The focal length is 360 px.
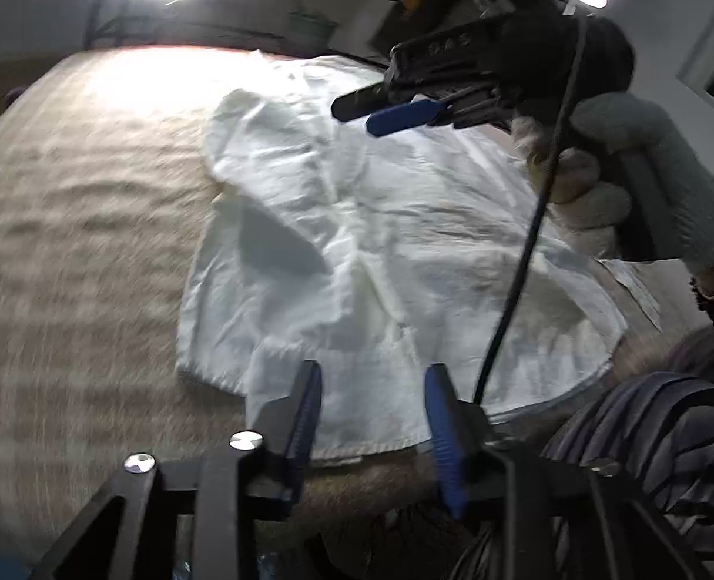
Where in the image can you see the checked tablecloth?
(47, 262)

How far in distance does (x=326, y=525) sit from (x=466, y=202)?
341 millimetres

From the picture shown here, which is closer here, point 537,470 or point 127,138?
point 537,470

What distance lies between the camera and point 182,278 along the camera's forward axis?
0.699 ft

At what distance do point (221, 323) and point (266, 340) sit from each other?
28 millimetres

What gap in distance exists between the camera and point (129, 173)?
251 mm

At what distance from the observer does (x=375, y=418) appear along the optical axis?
197 mm

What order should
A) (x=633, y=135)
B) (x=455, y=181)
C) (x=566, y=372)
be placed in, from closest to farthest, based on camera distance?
1. (x=633, y=135)
2. (x=566, y=372)
3. (x=455, y=181)

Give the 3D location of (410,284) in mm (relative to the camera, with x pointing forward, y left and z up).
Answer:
(272, -40, 4)

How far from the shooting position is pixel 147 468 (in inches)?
2.57

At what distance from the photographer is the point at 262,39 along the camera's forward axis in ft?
3.04

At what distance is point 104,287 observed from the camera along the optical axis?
0.617ft

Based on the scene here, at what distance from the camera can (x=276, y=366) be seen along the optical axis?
0.623ft

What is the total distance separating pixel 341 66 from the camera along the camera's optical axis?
0.54 m

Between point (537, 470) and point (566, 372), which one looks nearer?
point (537, 470)

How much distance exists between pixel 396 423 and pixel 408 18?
1120 millimetres

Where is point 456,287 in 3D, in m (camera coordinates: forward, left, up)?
(0.286, -0.081, 0.002)

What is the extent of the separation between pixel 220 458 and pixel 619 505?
91mm
